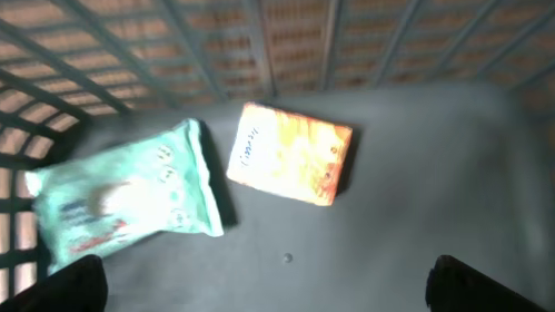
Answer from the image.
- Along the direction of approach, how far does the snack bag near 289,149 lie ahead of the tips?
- roughly 14.2 centimeters
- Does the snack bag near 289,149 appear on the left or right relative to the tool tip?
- right
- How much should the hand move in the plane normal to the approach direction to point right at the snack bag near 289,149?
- 1.6 centimeters to the right, 3.3 centimeters down
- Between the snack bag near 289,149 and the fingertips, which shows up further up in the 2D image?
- the snack bag near 289,149
